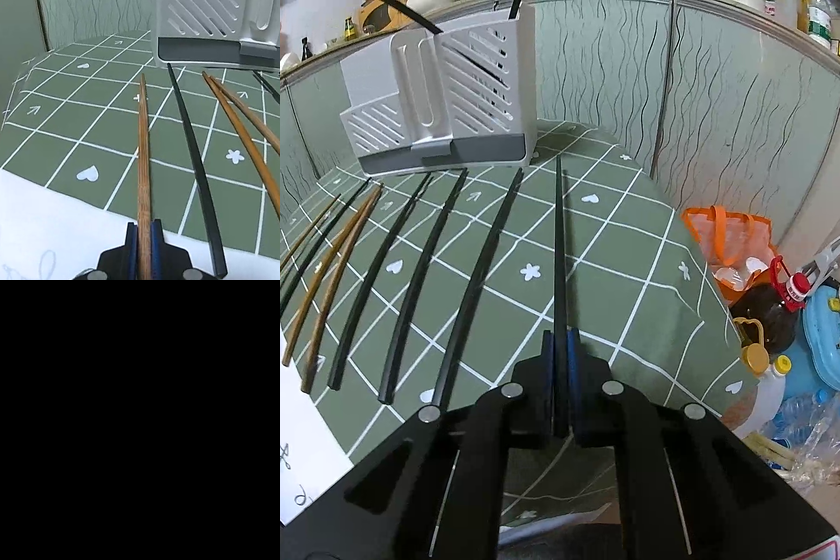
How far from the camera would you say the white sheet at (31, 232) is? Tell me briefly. In this image, the depth of the white sheet at (31, 232) is roughly 13.4 cm.
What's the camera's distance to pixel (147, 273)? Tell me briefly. The depth of pixel (147, 273) is 10.3 cm.
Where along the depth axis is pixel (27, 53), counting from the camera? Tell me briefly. Pixel (27, 53) sits 80.6 cm from the camera.
